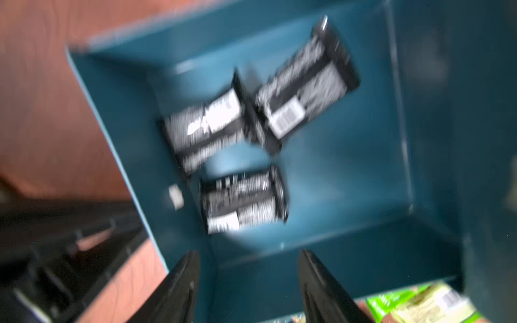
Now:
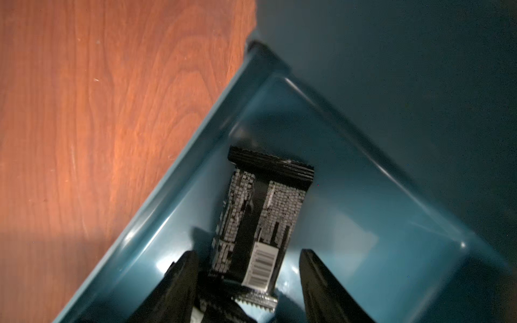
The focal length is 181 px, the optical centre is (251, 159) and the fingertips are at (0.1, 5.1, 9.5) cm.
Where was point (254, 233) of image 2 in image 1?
[299, 89]
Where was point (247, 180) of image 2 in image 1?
[317, 49]
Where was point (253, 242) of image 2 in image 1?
[293, 96]
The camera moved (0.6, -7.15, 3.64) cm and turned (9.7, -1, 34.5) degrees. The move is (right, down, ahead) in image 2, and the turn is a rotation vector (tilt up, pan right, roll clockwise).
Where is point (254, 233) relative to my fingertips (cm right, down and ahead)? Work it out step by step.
Same point in image 1: (299, 89)
Lens distortion: small, but non-square pixels can throw off triangulation
Depth by eye: about 10.8 cm
Right of the camera: about 0.2 cm
Down from the camera: about 4.1 cm
From the fingertips = (right, down, depth) - fingertips = (0.2, 4.1, 10.8) - (0.1, 5.1, 9.5) = (0.1, -1.0, 1.3) cm
Between the fingers? no
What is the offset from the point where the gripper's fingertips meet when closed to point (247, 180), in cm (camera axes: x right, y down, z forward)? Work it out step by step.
Same point in image 1: (317, 49)
Lens distortion: small, but non-square pixels can throw off triangulation
Depth by eye: about 10.7 cm
Right of the camera: about -0.3 cm
Down from the camera: about 1.1 cm
From the fingertips = (right, down, depth) - fingertips = (-0.3, 1.1, 10.7) - (0.1, 5.1, 9.5) = (-0.4, -4.0, 1.2) cm
Between the fingers? no
